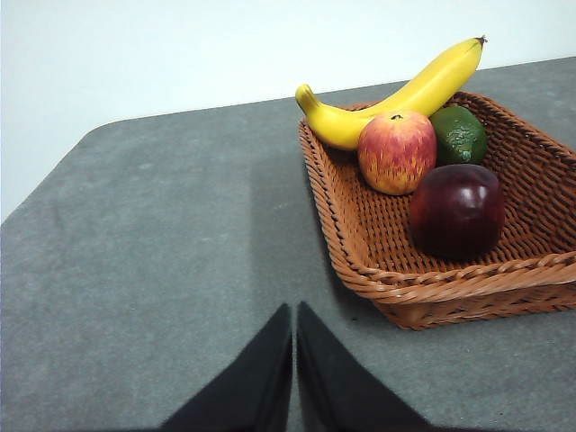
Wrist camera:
Question: Of the plum and the dark green fruit, which one is farther from the camera?
Answer: the dark green fruit

Question: Report the point-to-point distance between the red-and-yellow apple at pixel (396, 151) and the banana at pixel (396, 95).
Answer: 10.0 cm

Question: How much jaw opening does the red-and-yellow apple require?
Answer: 6.8 cm

Question: Which of the wicker basket and the red-and-yellow apple is at the front, depth-wise?
Answer: the wicker basket

